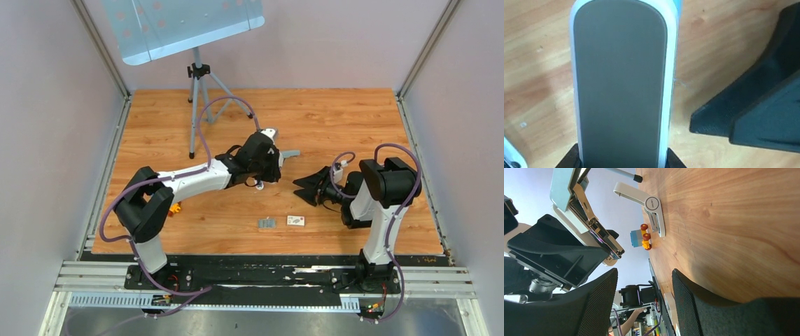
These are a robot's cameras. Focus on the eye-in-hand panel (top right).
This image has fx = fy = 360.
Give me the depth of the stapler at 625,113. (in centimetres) It's about 9.9 cm away.
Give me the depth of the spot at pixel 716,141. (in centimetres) It's about 26.1 cm away.
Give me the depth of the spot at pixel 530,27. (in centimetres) It's about 20.5 cm away.
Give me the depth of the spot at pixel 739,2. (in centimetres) It's about 26.4 cm away.
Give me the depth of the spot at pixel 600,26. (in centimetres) It's about 8.7 cm away.
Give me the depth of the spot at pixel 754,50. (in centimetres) It's about 27.1 cm away.
